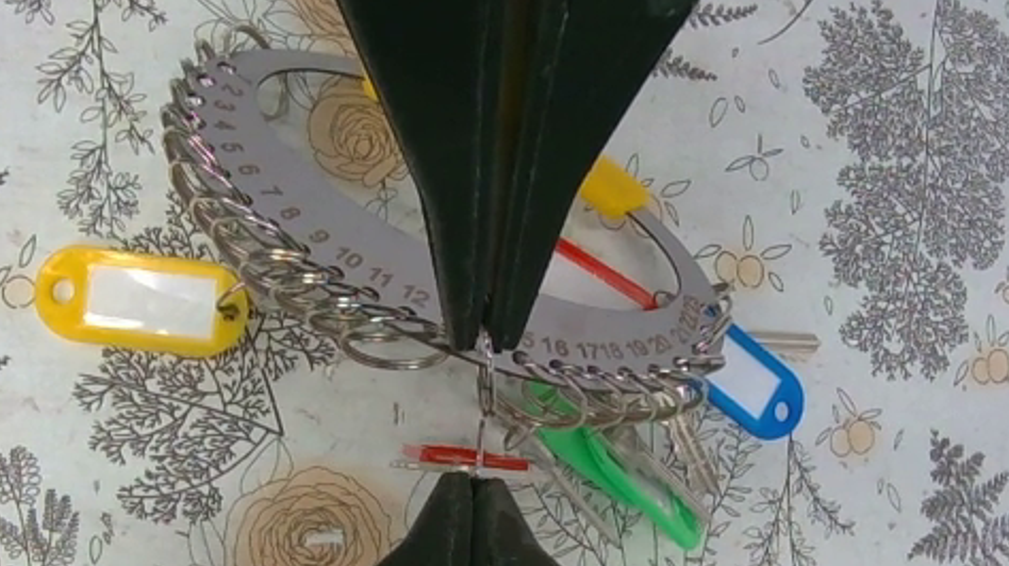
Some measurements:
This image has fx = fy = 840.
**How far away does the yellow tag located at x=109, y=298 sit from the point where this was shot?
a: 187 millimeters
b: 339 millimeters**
a

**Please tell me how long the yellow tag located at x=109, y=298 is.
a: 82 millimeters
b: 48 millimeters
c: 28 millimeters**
b

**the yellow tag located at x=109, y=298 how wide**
21 millimeters

